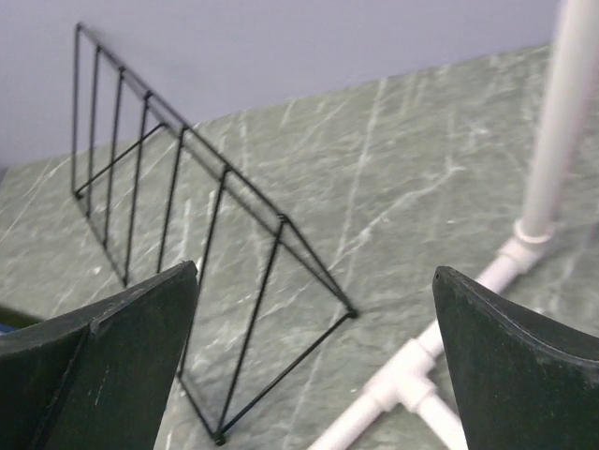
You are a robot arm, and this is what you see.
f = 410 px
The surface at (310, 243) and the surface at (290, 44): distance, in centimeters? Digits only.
29.8
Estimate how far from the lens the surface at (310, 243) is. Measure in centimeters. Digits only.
52.2
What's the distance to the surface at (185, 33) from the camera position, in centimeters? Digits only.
59.5
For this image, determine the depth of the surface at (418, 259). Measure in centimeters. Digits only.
45.9
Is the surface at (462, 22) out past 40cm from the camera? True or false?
true
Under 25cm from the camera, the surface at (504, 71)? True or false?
false
